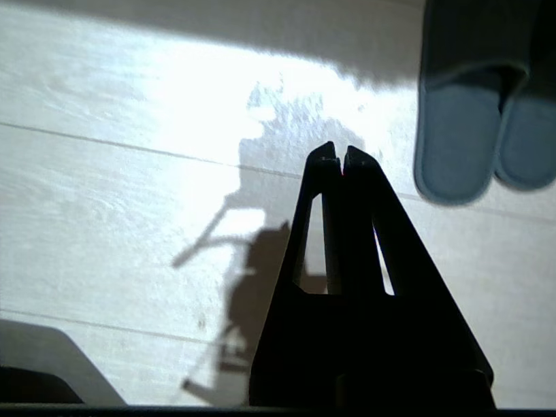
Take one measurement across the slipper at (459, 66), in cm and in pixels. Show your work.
Physical size ≈ 10.0 cm
Endpoints: (421, 61), (526, 76)
Size in the image = sqrt((526 - 421)^2 + (76 - 61)^2) = 106 px
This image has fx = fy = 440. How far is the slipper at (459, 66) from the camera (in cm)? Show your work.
Distance from the camera = focal length * physical size / size in the image = 440 * 10.0 / 106 = 41.5 cm
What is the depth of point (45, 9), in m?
0.433
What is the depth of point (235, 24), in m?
0.444
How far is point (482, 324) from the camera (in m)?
0.486
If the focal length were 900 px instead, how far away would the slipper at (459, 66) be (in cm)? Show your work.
Distance from the camera = focal length * physical size / size in the image = 900 * 10.0 / 106 = 84.9 cm
